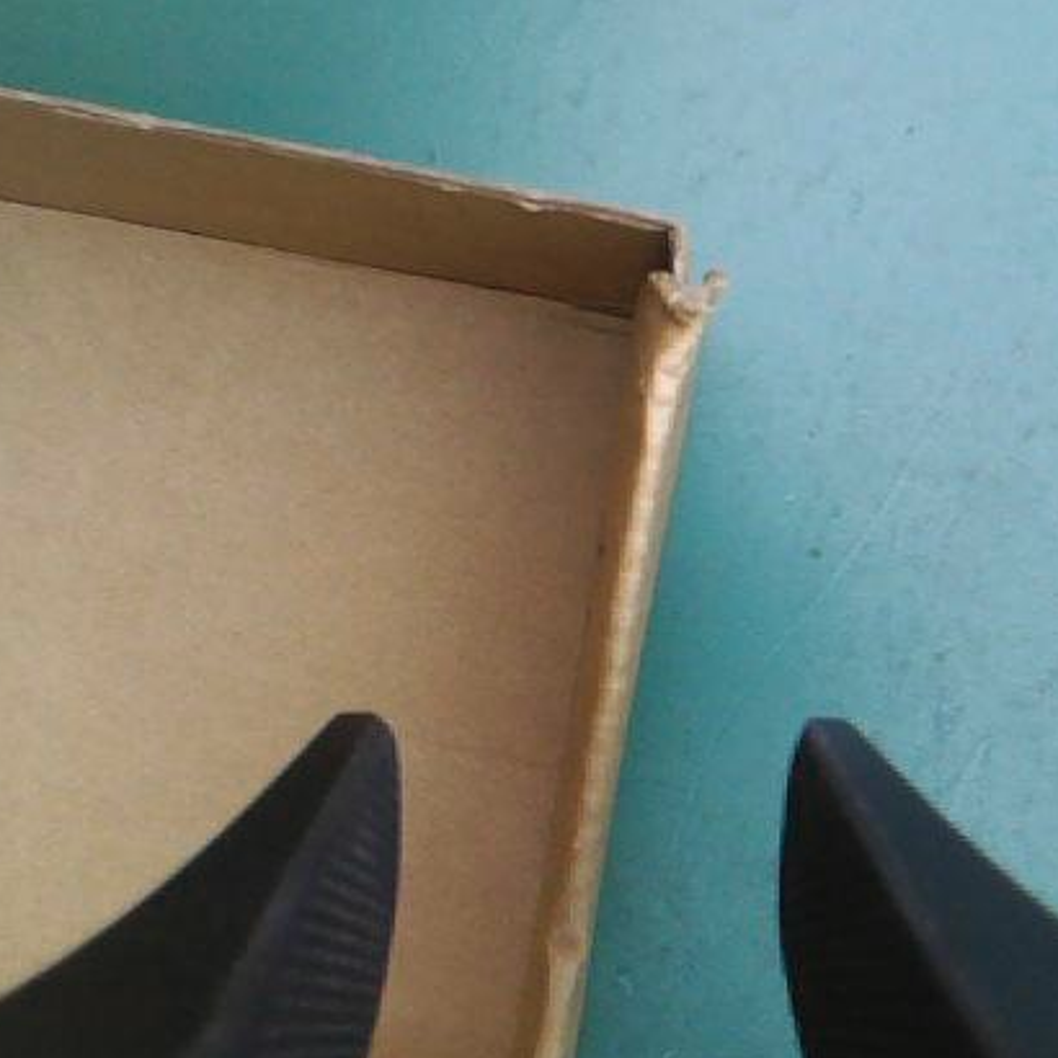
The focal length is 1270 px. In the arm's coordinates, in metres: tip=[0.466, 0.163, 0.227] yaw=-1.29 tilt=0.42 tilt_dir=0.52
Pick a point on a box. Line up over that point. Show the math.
Box: at (179, 442)
Spot straight below the gripper: (646, 667)
Gap right in the image ~ -0.097 m
Gap up in the image ~ 0.044 m
Image right, in the arm's axes = (cos(yaw), sin(yaw)) = (cos(-1.29), sin(-1.29)) = (0.277, -0.961)
Image up, in the arm's axes = (-sin(yaw), cos(yaw)) = (0.961, 0.277)
Move = gap right * image right + gap up * image up = -0.097 * (0.277, -0.961) + 0.044 * (0.961, 0.277) = (0.015, 0.105) m
Target = tip + move = (0.466, 0.163) + (0.015, 0.105) = (0.481, 0.268) m
Length of the move = sqrt(0.015**2 + 0.105**2) = 0.106 m
Lined up to begin with (within 0.02 m)? 0.106 >= 0.02, so no
